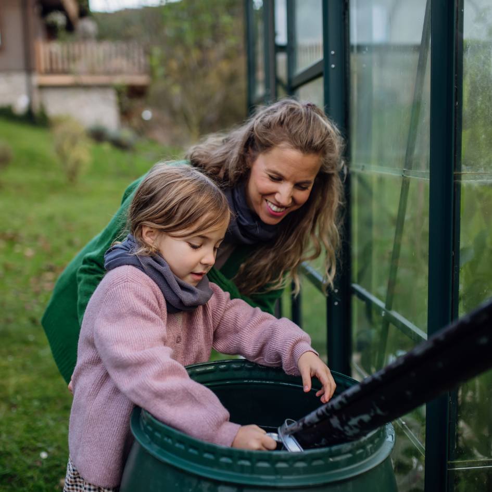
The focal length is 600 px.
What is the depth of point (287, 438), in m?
1.408
